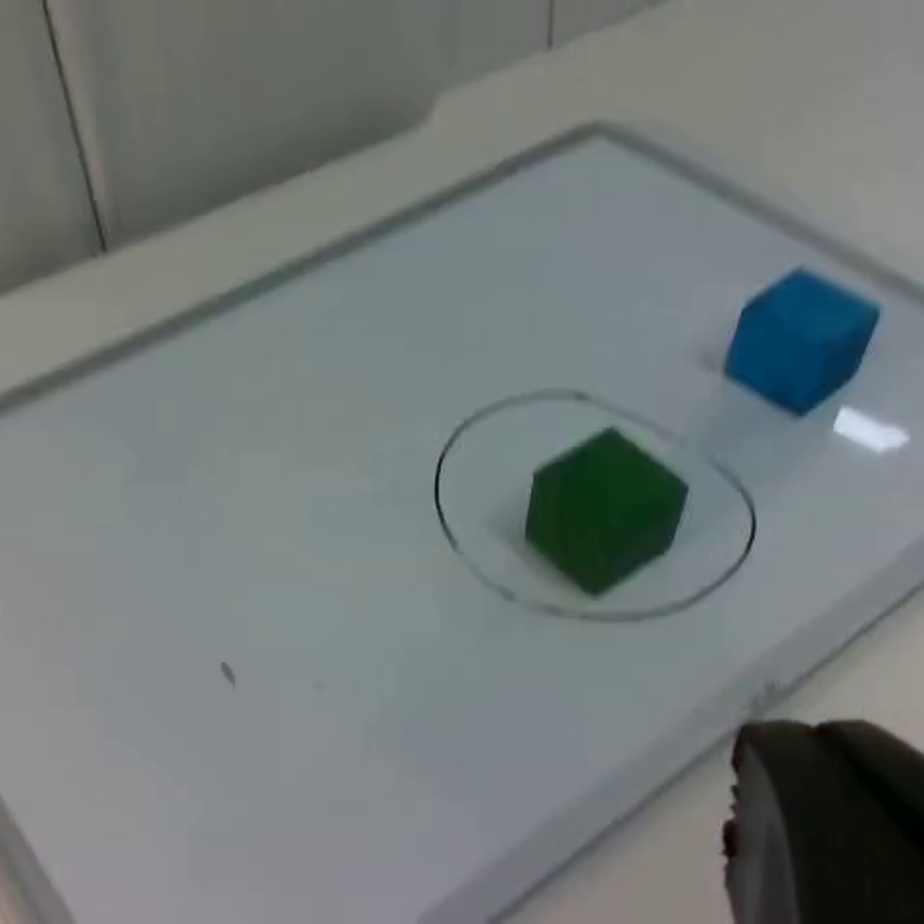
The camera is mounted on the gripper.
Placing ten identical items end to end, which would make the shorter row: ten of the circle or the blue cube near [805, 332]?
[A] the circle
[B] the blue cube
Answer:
B
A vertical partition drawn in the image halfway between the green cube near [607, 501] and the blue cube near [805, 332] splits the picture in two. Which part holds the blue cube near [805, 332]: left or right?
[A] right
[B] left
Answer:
A
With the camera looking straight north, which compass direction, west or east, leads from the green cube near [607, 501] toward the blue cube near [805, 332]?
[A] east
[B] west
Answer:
A
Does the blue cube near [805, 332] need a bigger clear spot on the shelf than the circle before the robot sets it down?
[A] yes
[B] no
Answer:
B
